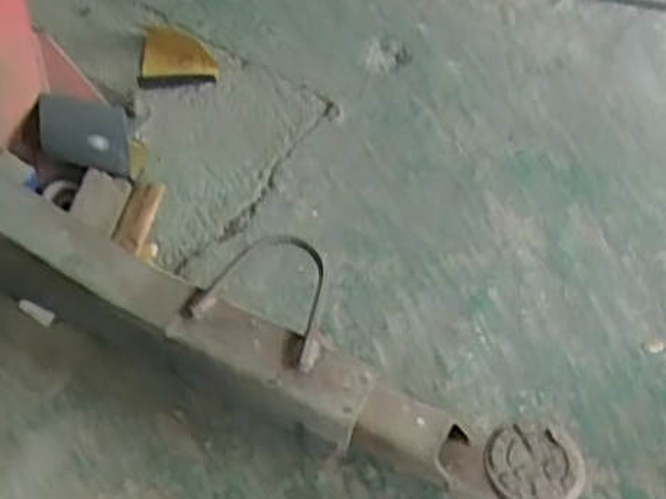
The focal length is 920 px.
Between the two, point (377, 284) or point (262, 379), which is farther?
point (377, 284)

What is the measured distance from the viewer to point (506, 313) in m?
1.436

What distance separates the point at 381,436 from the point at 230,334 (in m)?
0.245

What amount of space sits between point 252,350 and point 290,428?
0.402 ft

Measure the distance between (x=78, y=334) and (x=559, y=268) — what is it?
751mm

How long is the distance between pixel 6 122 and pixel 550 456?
99.0cm

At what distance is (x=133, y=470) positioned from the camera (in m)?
1.249

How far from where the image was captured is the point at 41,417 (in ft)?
4.184

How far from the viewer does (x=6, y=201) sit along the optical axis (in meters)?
1.261

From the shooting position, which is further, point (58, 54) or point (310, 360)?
point (58, 54)

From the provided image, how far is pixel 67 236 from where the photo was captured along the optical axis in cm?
127.2

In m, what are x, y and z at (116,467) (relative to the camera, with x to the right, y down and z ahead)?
(-0.299, 0.302, 1.250)

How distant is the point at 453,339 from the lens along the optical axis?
4.570ft

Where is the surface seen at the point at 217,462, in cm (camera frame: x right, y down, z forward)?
(-16.1, 29.8, 127.2)

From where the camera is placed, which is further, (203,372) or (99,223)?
(99,223)

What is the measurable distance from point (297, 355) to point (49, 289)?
0.383m

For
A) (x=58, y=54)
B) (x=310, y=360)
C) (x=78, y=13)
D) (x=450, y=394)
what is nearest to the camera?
(x=310, y=360)

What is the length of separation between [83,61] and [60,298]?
2.523 feet

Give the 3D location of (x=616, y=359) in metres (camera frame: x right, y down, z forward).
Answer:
(0.418, 0.163, 1.369)

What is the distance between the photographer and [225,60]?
1.819m

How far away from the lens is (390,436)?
1222mm

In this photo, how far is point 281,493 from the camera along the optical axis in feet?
4.114

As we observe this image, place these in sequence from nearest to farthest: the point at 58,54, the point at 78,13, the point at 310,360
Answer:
the point at 310,360, the point at 58,54, the point at 78,13
